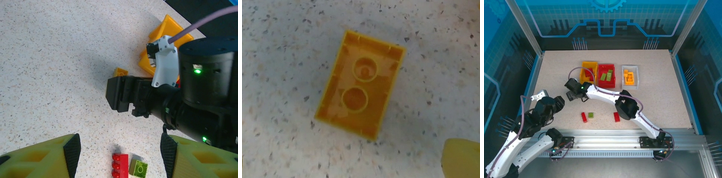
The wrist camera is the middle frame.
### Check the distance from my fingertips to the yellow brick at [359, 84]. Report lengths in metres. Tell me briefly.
0.047 m.

